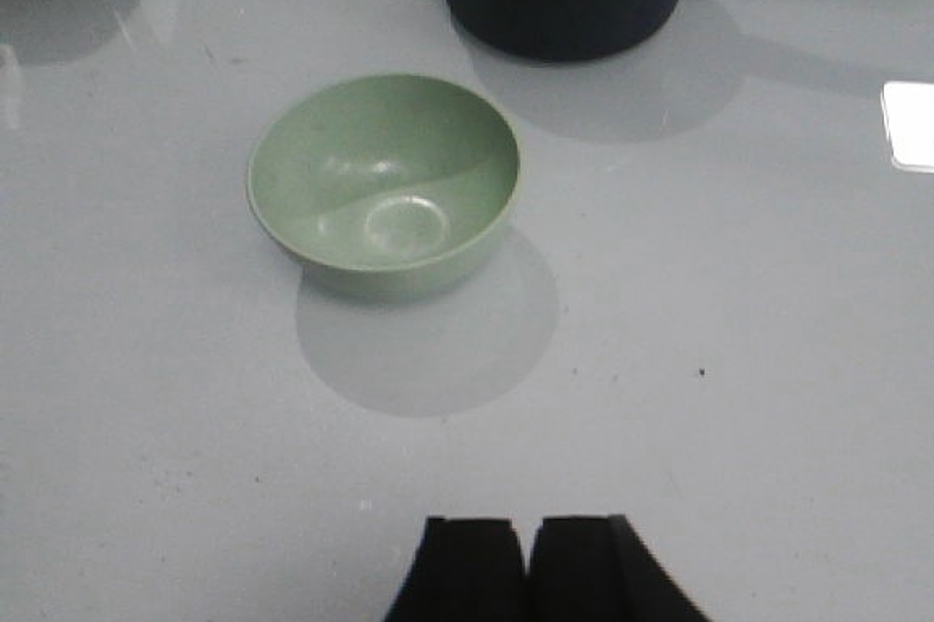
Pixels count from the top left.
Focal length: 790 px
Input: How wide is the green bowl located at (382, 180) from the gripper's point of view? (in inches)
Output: I'd put it at 5.4 inches.
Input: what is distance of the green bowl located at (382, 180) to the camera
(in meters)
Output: Maybe 0.486 meters.
